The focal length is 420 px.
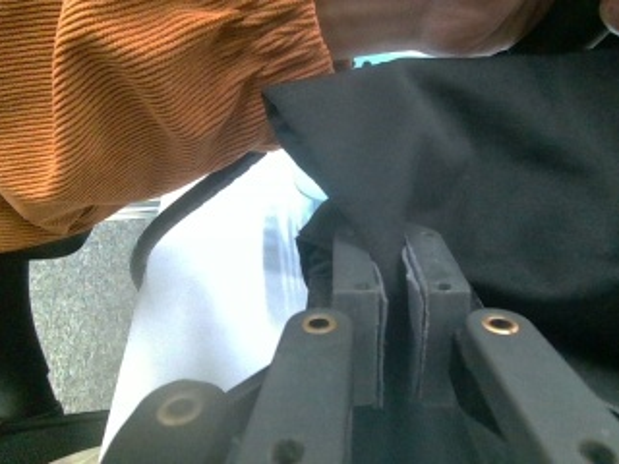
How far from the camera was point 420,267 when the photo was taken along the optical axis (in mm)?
85

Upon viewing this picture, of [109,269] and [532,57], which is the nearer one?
[532,57]

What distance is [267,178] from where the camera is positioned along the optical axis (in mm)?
377

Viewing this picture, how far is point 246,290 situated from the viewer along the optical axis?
293mm

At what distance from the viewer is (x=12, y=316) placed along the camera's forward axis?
36.5 cm

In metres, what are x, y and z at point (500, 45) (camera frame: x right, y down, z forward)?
(0.065, -0.064, 0.138)

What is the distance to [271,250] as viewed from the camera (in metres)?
0.32

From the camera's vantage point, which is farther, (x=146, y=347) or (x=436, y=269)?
(x=146, y=347)

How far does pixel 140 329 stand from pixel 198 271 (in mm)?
53

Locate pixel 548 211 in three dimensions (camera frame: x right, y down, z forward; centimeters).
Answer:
(8.9, -0.8, 15.0)

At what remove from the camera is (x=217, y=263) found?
12.17 inches

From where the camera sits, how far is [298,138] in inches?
4.37

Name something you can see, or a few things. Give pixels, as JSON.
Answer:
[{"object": "cloth", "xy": [534, 165]}, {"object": "orange sleeve", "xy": [101, 107]}]

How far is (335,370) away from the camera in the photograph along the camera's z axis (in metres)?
0.06

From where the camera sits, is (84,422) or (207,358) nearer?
(207,358)

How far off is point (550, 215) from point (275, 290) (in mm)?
188

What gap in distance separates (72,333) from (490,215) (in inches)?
43.78

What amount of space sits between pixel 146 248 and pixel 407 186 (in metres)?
0.26
